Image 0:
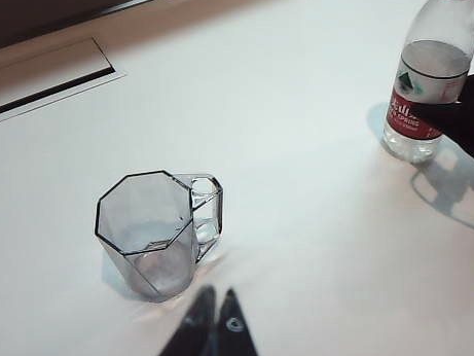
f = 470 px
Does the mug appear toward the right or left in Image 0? left
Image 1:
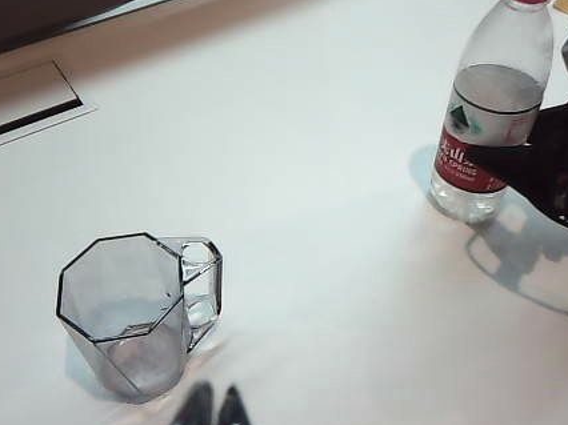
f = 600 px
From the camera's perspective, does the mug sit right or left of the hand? left
